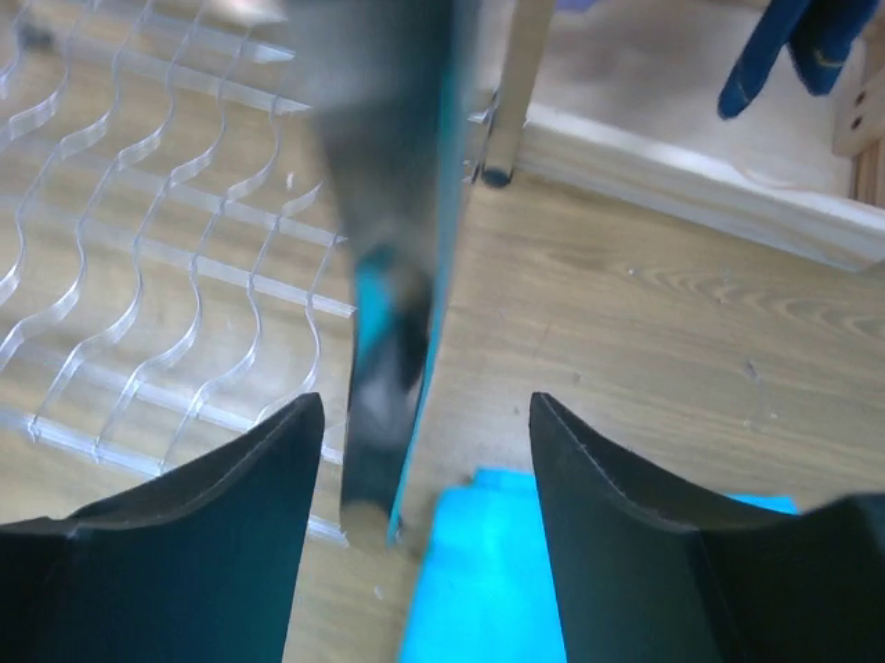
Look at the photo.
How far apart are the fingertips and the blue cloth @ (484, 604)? The fingertips are 18.1 centimeters from the blue cloth @ (484, 604).
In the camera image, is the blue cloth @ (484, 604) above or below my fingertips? The blue cloth @ (484, 604) appears below the fingertips in the camera image.
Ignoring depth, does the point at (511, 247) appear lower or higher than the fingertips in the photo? In the photo, the point at (511, 247) appears higher than the fingertips.
